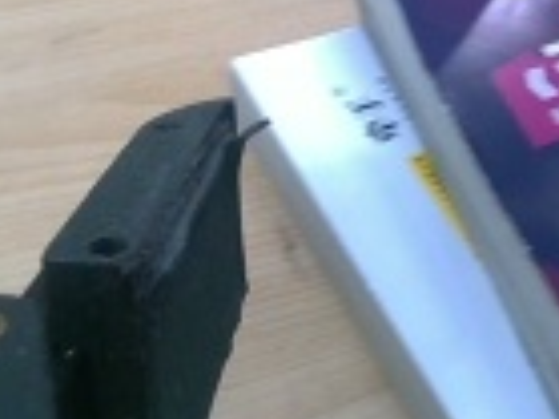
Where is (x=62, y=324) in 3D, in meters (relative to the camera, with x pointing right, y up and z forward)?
(-0.017, -0.009, 0.074)

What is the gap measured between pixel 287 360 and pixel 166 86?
90 mm

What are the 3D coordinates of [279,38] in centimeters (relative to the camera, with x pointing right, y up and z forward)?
(0.0, 5.0, 25.5)

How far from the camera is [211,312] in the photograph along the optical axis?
8.9 centimetres

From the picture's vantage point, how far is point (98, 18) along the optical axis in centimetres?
26.3

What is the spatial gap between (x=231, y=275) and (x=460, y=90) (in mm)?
107

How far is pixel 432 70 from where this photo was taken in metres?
0.19

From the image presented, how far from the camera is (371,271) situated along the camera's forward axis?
18.1 centimetres

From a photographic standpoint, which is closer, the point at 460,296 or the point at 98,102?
the point at 460,296

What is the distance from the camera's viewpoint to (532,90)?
0.620ft

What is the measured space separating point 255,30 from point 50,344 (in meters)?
0.20

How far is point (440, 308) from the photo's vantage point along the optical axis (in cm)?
17.5

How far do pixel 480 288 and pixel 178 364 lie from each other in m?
0.11

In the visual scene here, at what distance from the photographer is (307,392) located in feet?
0.61

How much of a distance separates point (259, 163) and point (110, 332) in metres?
0.15

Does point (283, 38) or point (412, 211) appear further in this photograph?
point (283, 38)

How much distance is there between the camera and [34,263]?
8.28 inches

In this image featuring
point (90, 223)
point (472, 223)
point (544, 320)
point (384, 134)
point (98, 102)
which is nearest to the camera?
point (90, 223)

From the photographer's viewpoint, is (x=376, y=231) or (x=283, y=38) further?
(x=283, y=38)

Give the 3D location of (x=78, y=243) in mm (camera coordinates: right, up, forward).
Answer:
(-16, -3, 75)

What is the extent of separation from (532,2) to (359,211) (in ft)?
0.23

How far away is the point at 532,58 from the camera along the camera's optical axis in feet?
0.64

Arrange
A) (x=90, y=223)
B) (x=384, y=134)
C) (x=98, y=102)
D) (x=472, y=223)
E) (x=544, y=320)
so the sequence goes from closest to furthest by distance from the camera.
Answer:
(x=90, y=223) < (x=544, y=320) < (x=472, y=223) < (x=384, y=134) < (x=98, y=102)
